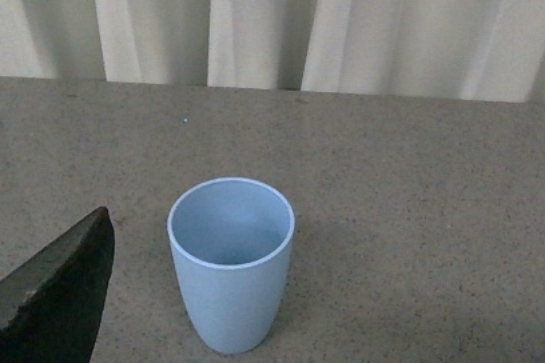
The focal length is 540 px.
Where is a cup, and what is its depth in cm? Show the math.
Pixel: (230, 224)
Endpoints: (221, 177), (255, 346)
Size in pixels = √((255 - 221)² + (346 - 177)²) = 172 px
Physical size ≈ 11.8 cm
Distance = focal length · physical size / size in pixels = 540 · 11.8 / 172 = 37.0 cm
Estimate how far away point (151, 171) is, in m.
0.537
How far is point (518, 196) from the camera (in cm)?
52.4
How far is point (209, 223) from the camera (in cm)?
37.7
